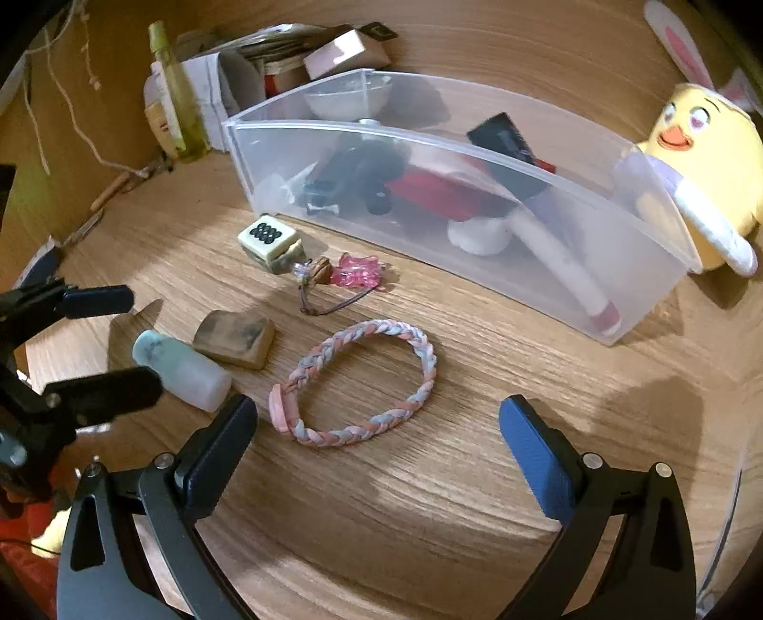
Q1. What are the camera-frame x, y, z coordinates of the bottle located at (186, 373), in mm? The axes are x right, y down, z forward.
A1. (-87, 26, 114)

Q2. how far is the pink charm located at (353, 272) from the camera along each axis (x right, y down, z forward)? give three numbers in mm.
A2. (-11, -24, 155)

